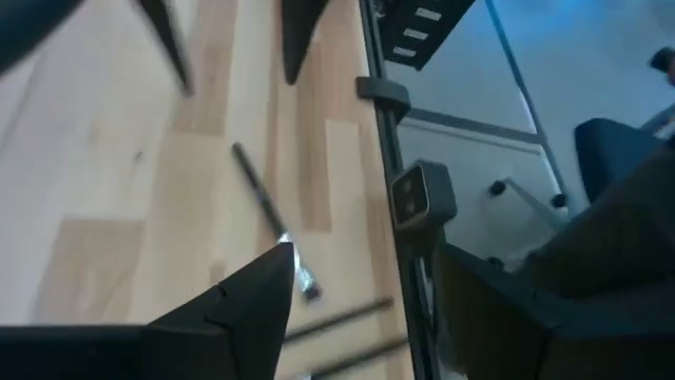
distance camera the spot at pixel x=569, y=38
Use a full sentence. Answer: The image puts the spot at pixel x=569, y=38 at a depth of 2566 mm.
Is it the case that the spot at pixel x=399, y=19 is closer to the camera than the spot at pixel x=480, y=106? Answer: Yes
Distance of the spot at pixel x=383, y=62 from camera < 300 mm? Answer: No
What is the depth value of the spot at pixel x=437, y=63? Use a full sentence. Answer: From the lens, the spot at pixel x=437, y=63 is about 1834 mm away.
